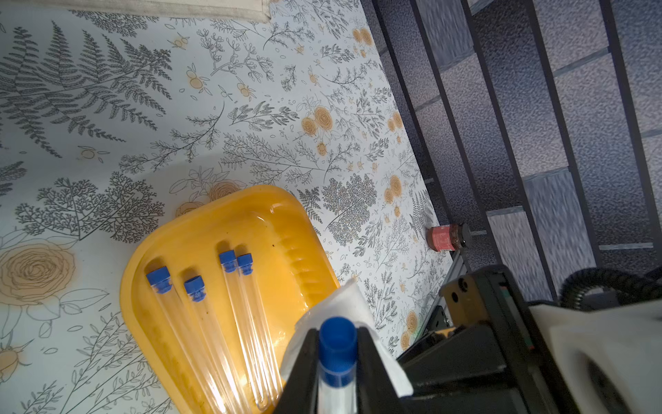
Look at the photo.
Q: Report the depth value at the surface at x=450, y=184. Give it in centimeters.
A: 63.8 cm
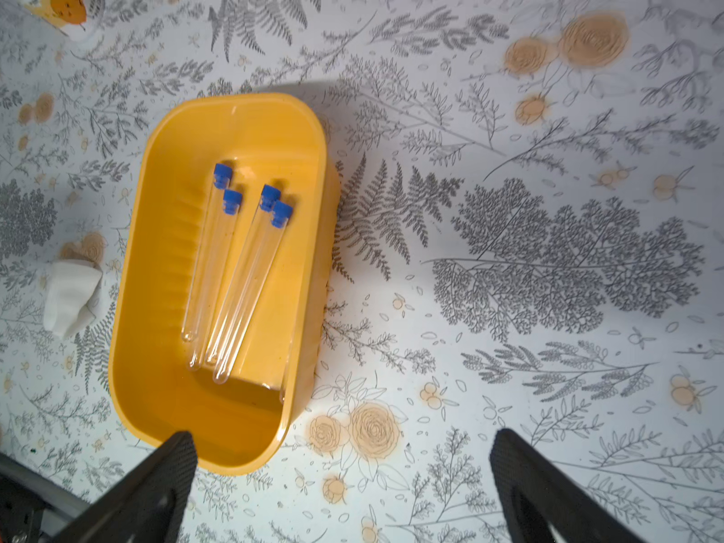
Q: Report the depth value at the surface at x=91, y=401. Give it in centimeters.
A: 31.2 cm
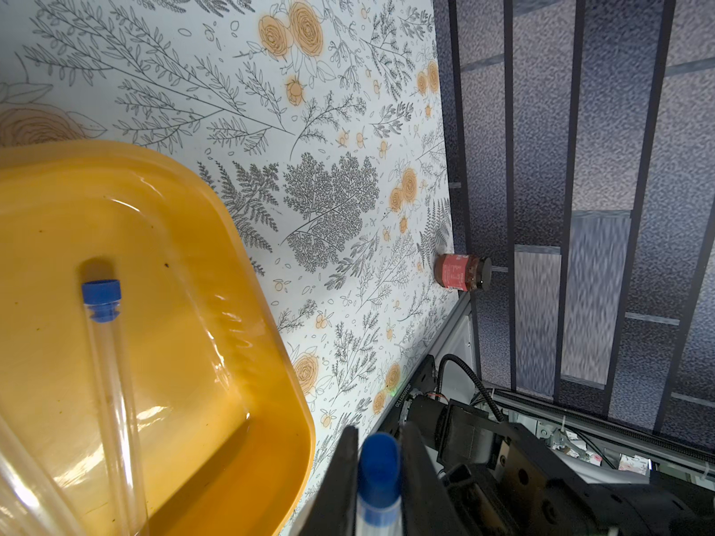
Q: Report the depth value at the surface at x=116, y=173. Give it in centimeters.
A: 15.7 cm
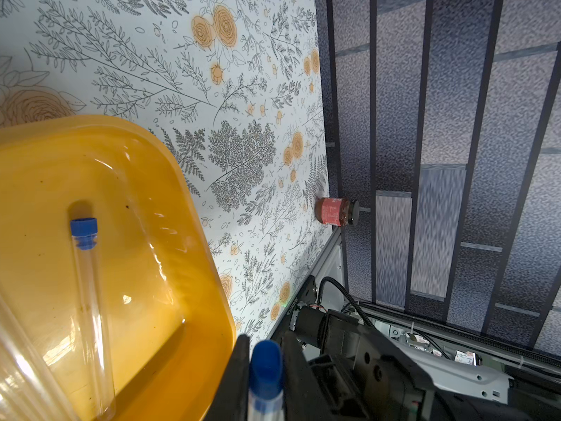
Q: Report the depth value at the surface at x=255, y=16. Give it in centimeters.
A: 31.7 cm
